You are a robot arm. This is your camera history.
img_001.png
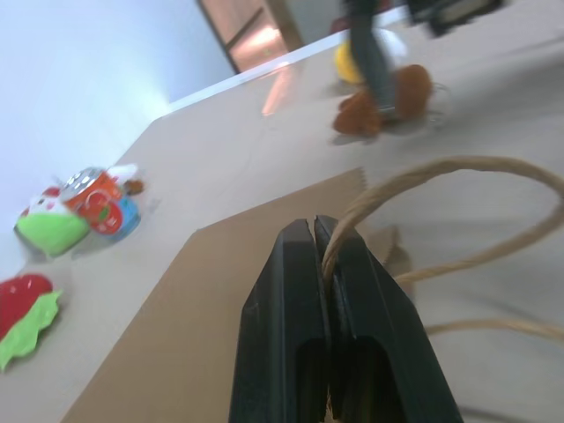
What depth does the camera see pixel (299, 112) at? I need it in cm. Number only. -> 49.9
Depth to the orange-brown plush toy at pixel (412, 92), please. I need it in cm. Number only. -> 35.0
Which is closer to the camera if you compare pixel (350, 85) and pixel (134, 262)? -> pixel (134, 262)
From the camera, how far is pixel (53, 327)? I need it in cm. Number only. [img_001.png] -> 37.1
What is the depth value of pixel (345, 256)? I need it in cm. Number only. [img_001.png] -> 7.0
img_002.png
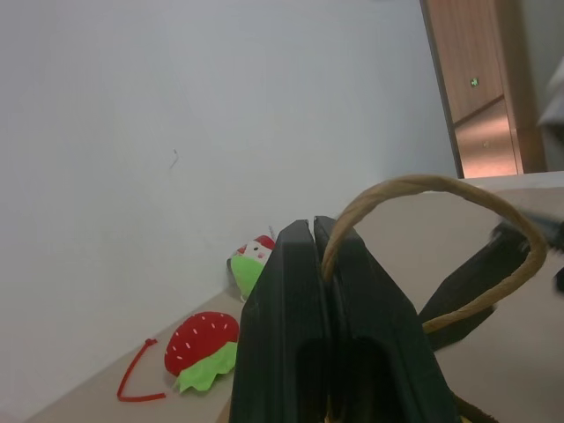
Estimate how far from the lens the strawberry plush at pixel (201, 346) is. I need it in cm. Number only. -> 40.9
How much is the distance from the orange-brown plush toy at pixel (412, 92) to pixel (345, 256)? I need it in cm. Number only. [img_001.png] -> 33.1
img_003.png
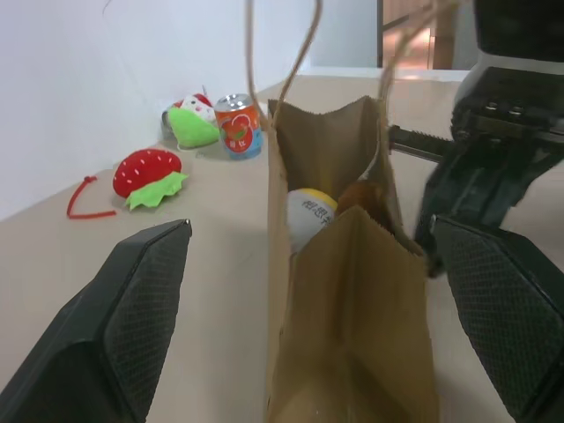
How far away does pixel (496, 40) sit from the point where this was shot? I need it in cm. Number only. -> 14.0
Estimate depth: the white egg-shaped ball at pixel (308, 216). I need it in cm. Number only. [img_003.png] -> 25.1
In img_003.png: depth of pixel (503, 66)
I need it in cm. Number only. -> 14.4
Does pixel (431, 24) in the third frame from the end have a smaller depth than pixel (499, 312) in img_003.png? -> No
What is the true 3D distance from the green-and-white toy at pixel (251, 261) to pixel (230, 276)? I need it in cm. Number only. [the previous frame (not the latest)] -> 9.7
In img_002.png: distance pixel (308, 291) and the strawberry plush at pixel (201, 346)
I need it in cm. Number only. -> 38.8
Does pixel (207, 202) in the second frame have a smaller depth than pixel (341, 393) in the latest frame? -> No
